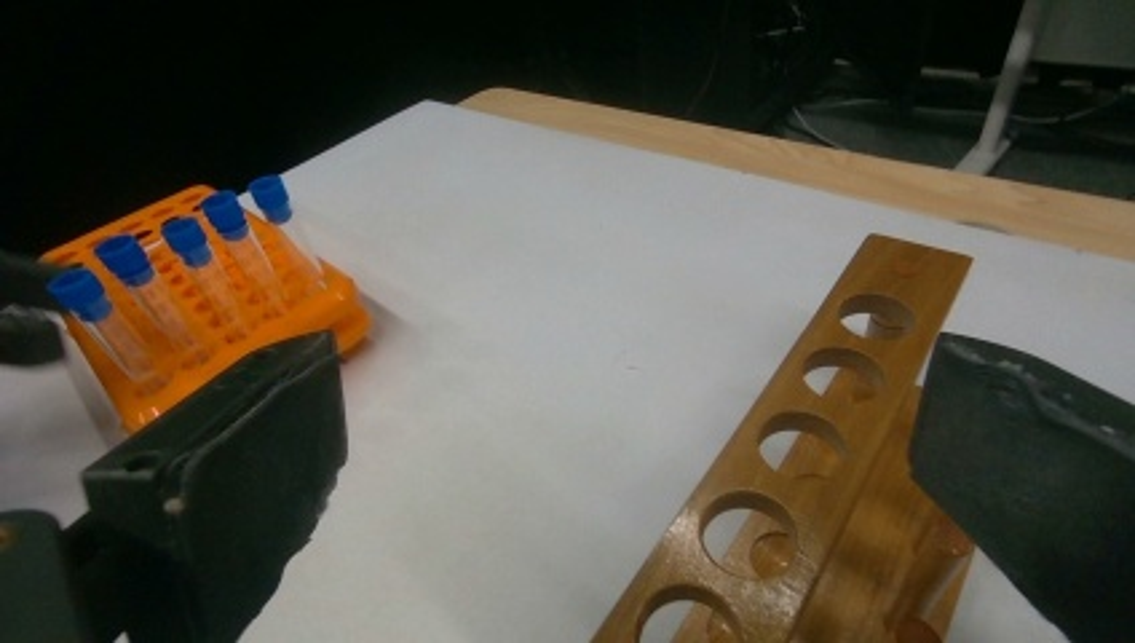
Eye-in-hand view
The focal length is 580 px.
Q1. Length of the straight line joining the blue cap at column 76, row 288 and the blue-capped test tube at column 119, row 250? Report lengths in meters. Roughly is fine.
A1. 0.02

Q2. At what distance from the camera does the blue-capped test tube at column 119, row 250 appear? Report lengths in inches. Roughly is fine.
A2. 10

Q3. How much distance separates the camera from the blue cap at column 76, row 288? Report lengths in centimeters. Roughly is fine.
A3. 24

